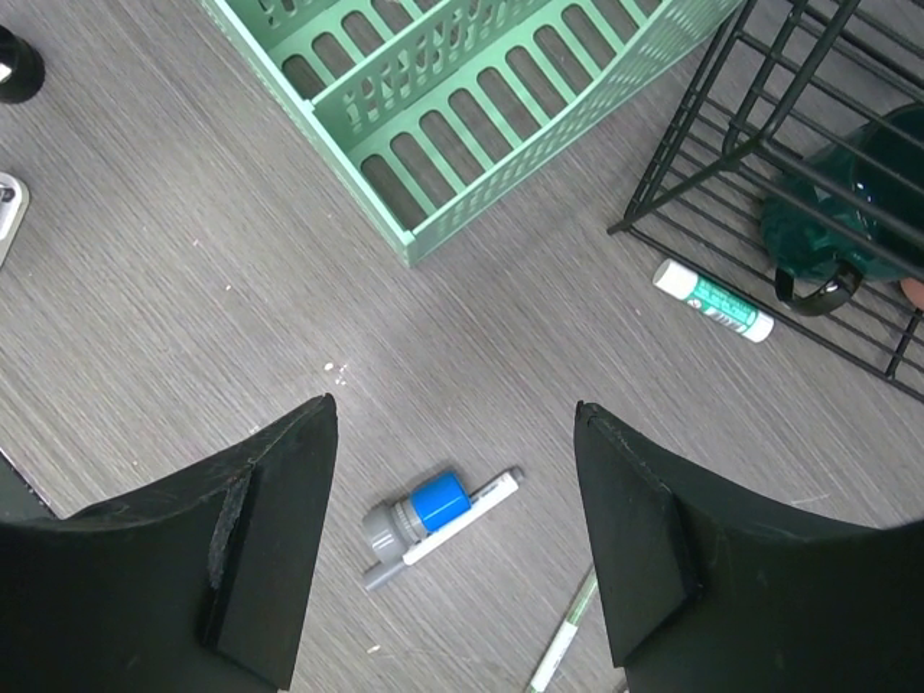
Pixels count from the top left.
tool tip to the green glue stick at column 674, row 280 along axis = 18 centimeters
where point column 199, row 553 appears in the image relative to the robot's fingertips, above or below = below
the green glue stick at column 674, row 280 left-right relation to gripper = right
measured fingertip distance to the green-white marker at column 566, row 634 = 28 centimeters
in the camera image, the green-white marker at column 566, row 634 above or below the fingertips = below
